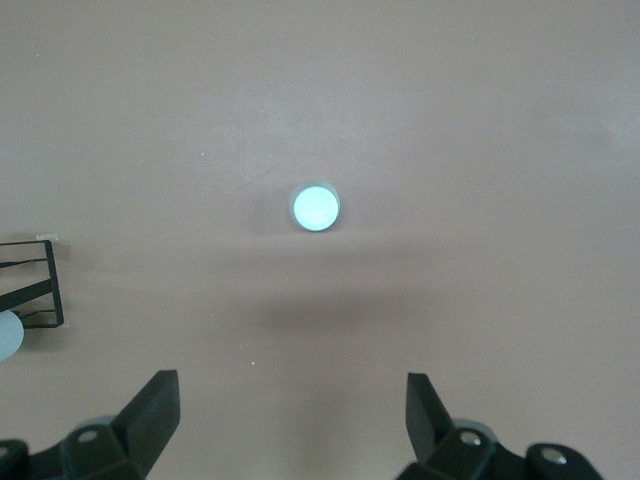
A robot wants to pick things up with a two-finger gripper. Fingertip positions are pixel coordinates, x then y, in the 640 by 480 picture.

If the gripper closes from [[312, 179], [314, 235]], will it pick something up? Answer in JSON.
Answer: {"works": true}

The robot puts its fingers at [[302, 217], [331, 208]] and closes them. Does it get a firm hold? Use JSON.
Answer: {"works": false, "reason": "too_narrow"}

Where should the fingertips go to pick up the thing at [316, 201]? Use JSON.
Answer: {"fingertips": [[289, 217], [342, 197]]}

